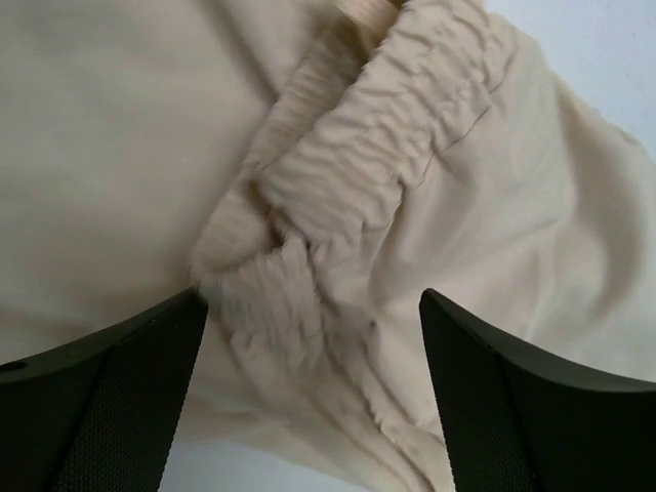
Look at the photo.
Prompt: What's the distance to the gathered elastic waistband near (390,133) from the camera position?
Response: 13.9 cm

Prompt: Is pixel (67,418) nearer the camera than pixel (183,358), or is it the reverse?
Response: pixel (67,418)

Prompt: What distance separates pixel (219,136) from the camera?
Response: 17.5 cm

Prompt: For this image, is the camera closer to pixel (141,220) or not, when compared with pixel (600,183)?
Response: yes

Prompt: Taking depth into account, what's the distance between the gathered elastic waistband near (390,133) and pixel (141,220)?
Response: 11.2 cm

